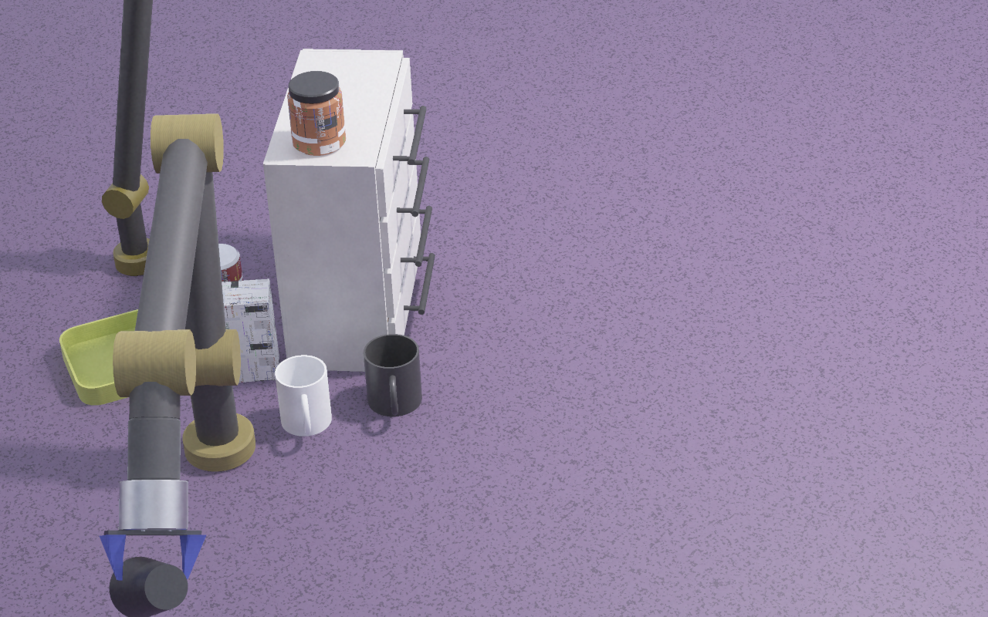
The jar seen at (x=316, y=112) is how far from the camera? Tell me briefly. -> Roughly 2.78 m from the viewpoint.
depth from camera for the cup seen at (x=147, y=588)
Tell me briefly. -> The depth is 2.28 m.
how far is it the cup seen at (x=147, y=588) to the jar seen at (x=316, y=112)
Tell me briefly. -> roughly 0.81 m
what is distance of the mug seen at (x=393, y=375) to the camera
Tell me briefly. -> I'd say 2.90 m.
Work out how far the mug seen at (x=393, y=375) is from pixel (x=437, y=101). Tell me briefly. -> Straight line: 0.95 m.
how far away is pixel (x=238, y=99) from the camera in this shot
Tell me briefly. -> Roughly 3.73 m.
Guess how far pixel (x=19, y=441) is from the lens. Tell me briefly. -> I'd estimate 2.93 m.
